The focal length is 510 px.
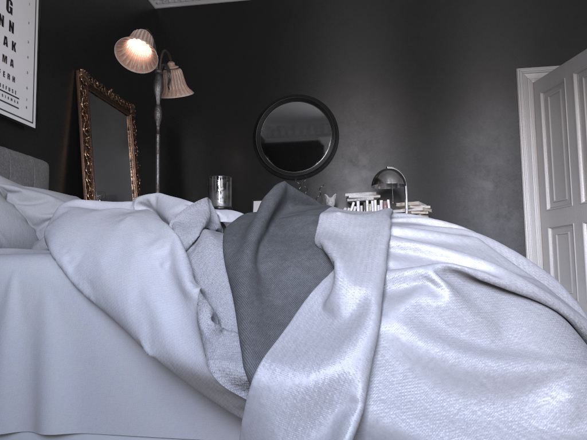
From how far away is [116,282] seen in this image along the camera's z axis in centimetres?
142

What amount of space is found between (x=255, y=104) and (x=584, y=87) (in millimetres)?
3152

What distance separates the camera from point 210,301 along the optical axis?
1.34 m

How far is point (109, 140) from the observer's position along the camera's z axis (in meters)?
4.53

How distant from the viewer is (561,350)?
1166 mm

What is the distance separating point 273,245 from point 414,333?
1.55ft

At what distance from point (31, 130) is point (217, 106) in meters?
2.35

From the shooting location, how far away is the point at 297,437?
106cm

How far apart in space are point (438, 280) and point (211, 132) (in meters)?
4.71

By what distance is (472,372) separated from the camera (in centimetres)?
111

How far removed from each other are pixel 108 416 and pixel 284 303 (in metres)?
0.68

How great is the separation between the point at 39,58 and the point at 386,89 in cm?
329

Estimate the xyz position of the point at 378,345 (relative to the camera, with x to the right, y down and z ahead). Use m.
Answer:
(0.19, 0.26, 1.13)

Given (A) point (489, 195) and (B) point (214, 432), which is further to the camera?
(A) point (489, 195)

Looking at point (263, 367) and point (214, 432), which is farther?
point (214, 432)

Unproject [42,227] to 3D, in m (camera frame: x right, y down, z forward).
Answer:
(-1.32, -0.02, 2.66)

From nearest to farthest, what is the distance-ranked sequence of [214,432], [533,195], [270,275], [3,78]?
1. [270,275]
2. [214,432]
3. [3,78]
4. [533,195]

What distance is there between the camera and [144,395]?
1.48 meters

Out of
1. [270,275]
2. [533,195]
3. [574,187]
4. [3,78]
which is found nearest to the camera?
[270,275]

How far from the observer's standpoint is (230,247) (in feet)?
4.62

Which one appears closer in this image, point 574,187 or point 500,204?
point 574,187

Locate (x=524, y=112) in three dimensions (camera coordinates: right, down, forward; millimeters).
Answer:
(2321, -1181, 5101)

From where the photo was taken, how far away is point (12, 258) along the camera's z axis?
1617 mm
